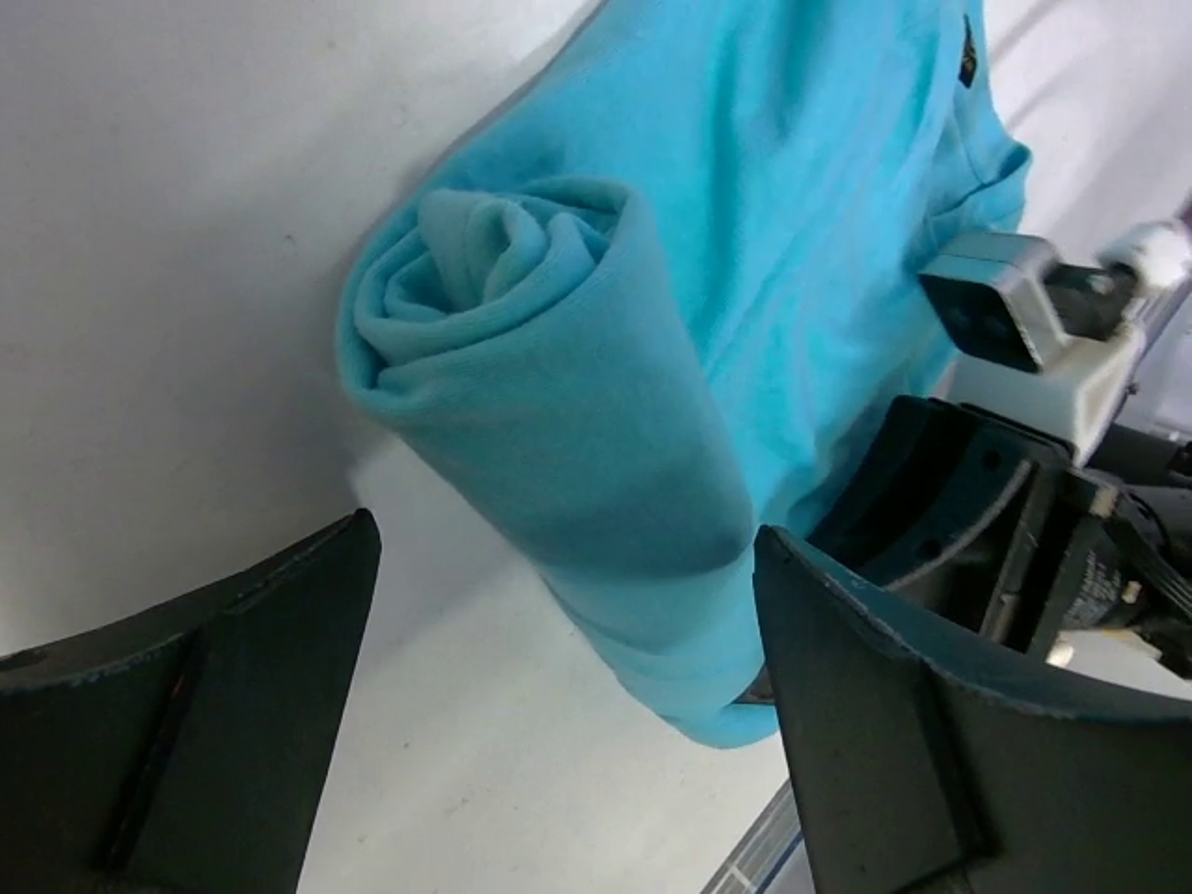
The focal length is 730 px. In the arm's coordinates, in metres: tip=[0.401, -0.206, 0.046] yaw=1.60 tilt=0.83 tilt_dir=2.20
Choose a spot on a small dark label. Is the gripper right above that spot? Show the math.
Small dark label: at (971, 45)
Where the gripper would land: (564, 538)
Gap right in the picture: about 0.178 m
Gap up in the picture: about 0.099 m
Picture right, in the arm's axes = (cos(yaw), sin(yaw)) = (cos(1.60), sin(1.60)) = (-0.029, 1.000)
Picture up, in the arm's axes = (-sin(yaw), cos(yaw)) = (-1.000, -0.029)
Move = gap right * picture right + gap up * picture up = 0.178 * (-0.029, 1.000) + 0.099 * (-1.000, -0.029) = (-0.104, 0.175) m
New position = tip + move = (0.401, -0.206) + (-0.104, 0.175) = (0.297, -0.031) m
Distance to move = sqrt((-0.104)^2 + 0.175^2) = 0.204 m
Lined up (within 0.02 m)? 0.204 >= 0.02, so no
